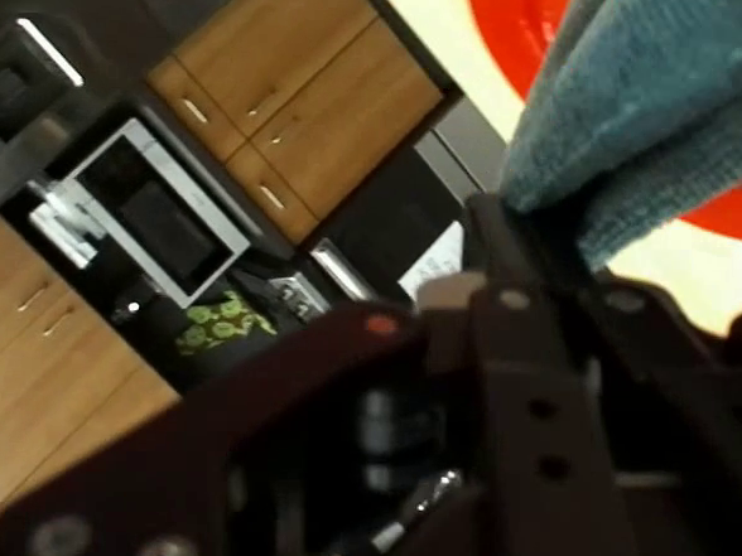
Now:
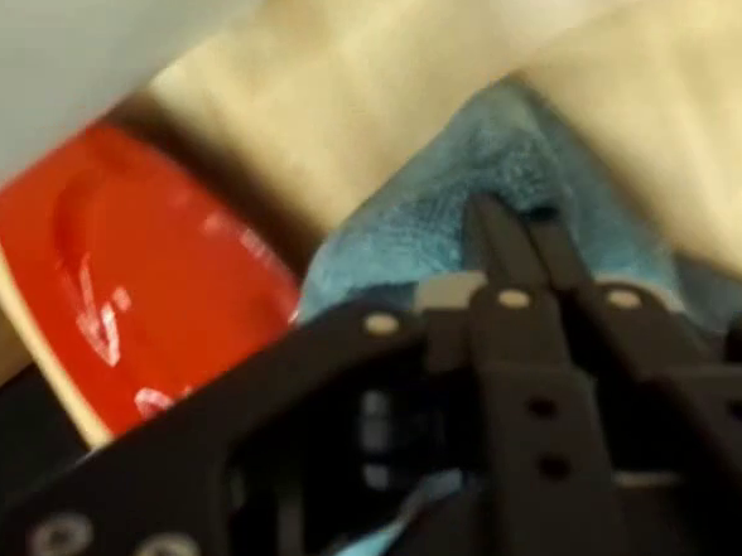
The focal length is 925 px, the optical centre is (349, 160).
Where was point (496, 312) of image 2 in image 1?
on the gripper
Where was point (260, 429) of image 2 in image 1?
on the gripper
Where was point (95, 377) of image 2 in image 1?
hidden
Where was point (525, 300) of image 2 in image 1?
on the gripper
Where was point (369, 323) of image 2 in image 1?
on the gripper
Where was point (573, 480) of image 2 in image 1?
on the gripper
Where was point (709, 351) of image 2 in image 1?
on the gripper
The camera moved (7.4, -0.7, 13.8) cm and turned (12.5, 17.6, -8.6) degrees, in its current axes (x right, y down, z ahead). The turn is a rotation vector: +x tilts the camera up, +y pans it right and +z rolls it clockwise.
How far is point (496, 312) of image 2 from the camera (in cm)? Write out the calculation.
Same point in image 1: it moves with the camera, so can't triangulate
Estimated depth: about 12.3 cm
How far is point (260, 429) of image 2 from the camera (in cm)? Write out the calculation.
Same point in image 1: it moves with the camera, so can't triangulate
Estimated depth: about 9.8 cm
